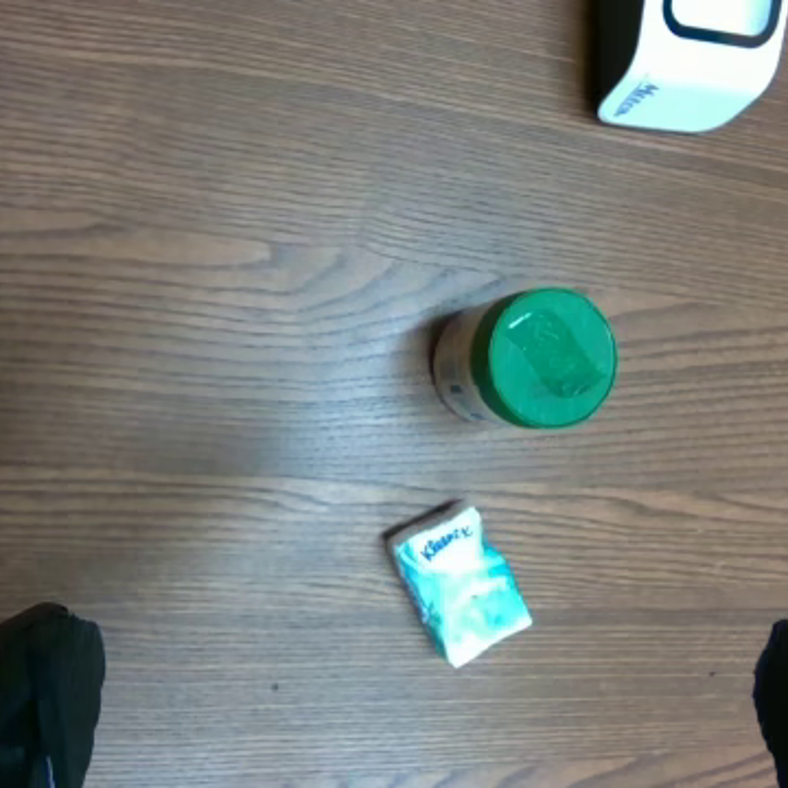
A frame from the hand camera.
Question: How far across, left or right, is the jar from the jaws? [cm] Roughly is fine. Use a full sentence.
Answer: The side offset from the fingertips to the jar works out to 5 cm right.

Question: What is the forward (approach-axis) distance from the jaw tips to the jar? [cm] Roughly is fine. Use a full sentence.
Answer: Along the gripper's pointing direction, the jar lies ahead of the fingertips by 23 cm.

